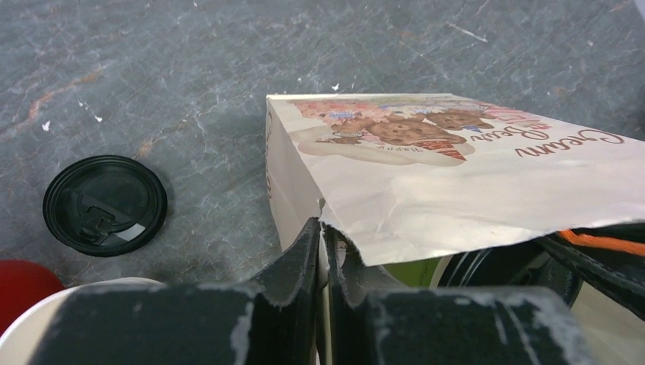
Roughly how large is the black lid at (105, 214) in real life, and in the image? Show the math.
Actual span ≈ 9.5 cm
Edges: (105, 155), (105, 256)
Span in pixels = 256 - 155 = 101 px
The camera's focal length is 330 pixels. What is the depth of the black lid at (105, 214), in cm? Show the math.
Depth = focal length * actual span / span in pixels = 330 * 9.5 / 101 = 31.0 cm
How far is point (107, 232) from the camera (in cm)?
30.1
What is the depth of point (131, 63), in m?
0.366
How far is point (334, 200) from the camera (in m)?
0.127
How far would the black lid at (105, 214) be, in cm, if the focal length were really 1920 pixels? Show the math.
Depth = focal length * actual span / span in pixels = 1920 * 9.5 / 101 = 180.6 cm
